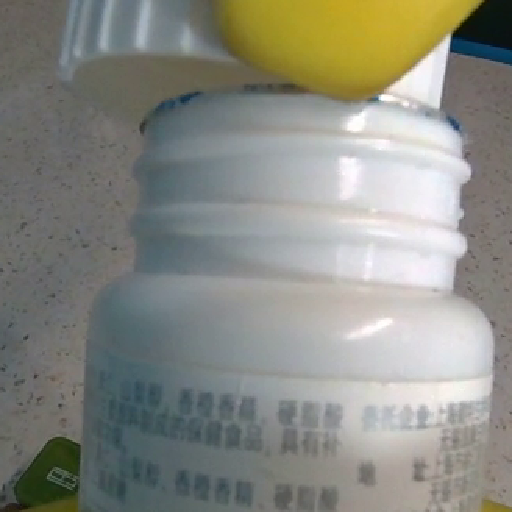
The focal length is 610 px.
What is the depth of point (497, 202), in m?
0.403
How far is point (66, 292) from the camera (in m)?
0.330
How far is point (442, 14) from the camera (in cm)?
4.5
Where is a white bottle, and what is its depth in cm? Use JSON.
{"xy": [286, 431], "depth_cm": 4.8}
